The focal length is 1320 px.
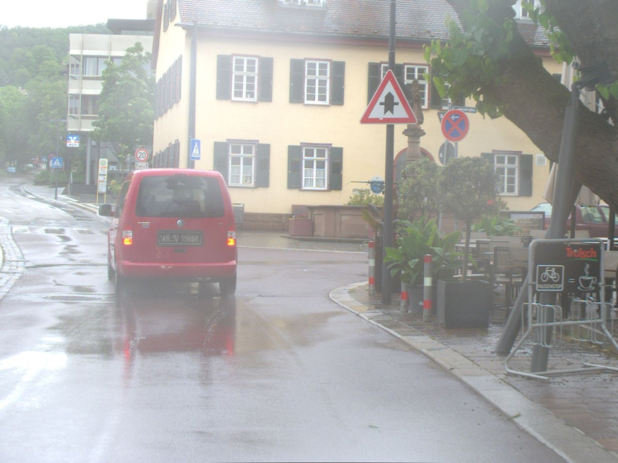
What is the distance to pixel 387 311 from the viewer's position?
17311 millimetres

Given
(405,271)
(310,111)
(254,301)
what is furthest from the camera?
(310,111)

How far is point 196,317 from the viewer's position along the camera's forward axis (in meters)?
18.3

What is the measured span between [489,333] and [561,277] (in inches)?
137

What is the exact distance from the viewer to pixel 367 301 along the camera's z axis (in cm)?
1808

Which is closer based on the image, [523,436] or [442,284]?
[523,436]

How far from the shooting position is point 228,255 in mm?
18305

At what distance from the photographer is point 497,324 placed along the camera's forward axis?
578 inches

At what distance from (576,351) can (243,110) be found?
35.2m

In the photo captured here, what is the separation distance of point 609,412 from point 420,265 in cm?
673

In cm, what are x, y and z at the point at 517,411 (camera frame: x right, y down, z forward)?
(150, 129, 948)

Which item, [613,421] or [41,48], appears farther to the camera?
[41,48]

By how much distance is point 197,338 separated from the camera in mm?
18223

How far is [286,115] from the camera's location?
47.4 meters

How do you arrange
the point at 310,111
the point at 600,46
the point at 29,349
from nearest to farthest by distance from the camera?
the point at 600,46
the point at 29,349
the point at 310,111

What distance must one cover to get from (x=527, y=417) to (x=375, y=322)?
6.50 meters

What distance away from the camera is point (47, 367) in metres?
11.6

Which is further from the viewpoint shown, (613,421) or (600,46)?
(600,46)

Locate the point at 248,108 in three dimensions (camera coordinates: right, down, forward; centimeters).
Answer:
(-216, -435, 4708)

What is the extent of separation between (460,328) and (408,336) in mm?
867

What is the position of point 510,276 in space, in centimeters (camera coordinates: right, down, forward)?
(264, 59, 1737)

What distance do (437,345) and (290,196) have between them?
113 ft

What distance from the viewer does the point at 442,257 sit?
49.4ft
